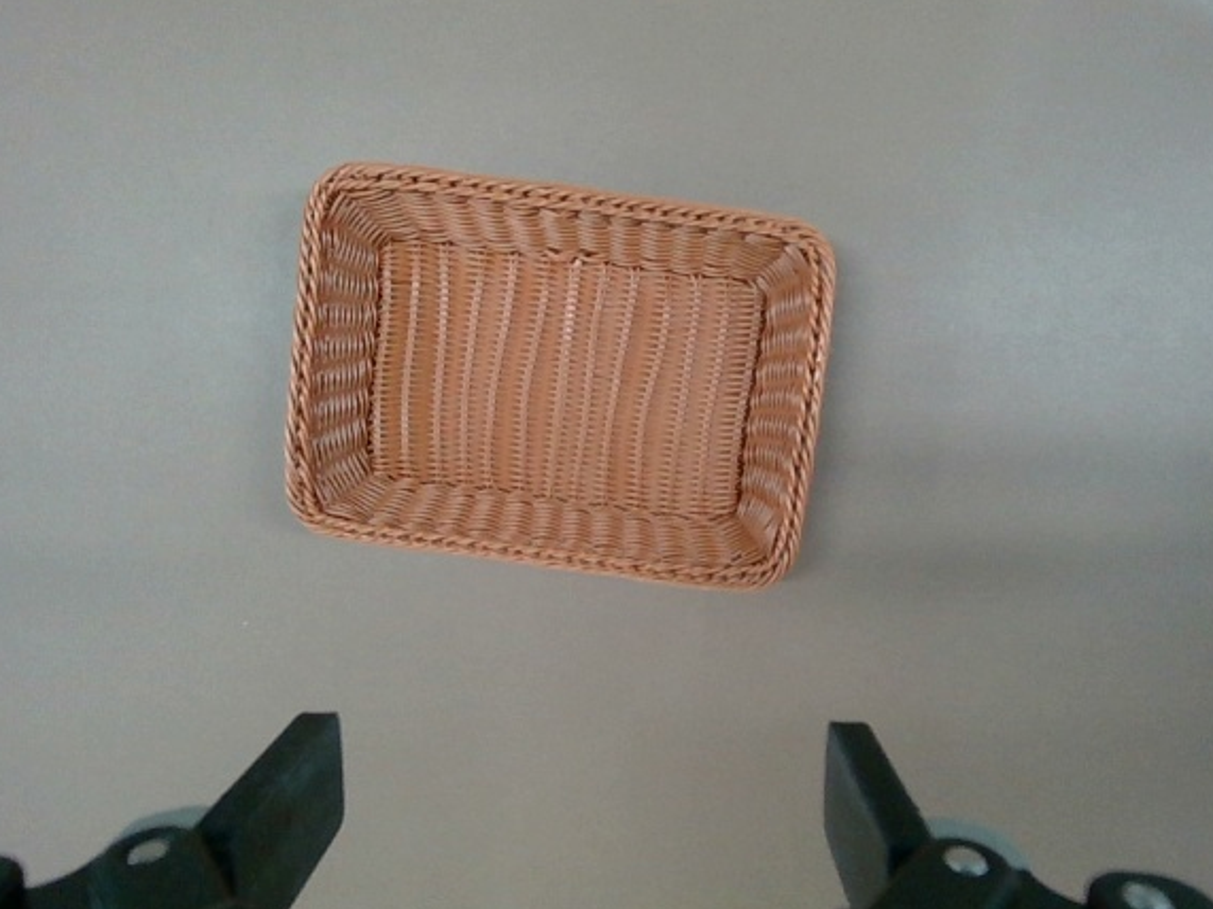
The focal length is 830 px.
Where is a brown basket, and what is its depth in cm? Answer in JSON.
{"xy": [549, 372], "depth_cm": 59.1}
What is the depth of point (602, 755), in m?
0.629
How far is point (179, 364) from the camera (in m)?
0.599
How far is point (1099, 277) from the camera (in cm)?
59.0
